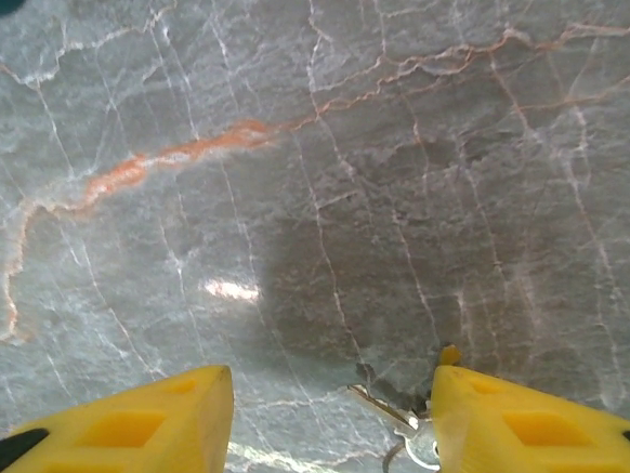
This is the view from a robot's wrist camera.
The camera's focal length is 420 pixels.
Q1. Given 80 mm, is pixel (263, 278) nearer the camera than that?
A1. no

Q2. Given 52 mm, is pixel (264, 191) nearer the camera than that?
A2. no

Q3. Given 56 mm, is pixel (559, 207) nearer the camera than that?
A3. no

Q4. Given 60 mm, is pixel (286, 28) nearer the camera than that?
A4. no

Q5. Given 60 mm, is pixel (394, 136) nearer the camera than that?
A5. no

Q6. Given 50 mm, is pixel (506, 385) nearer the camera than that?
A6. no

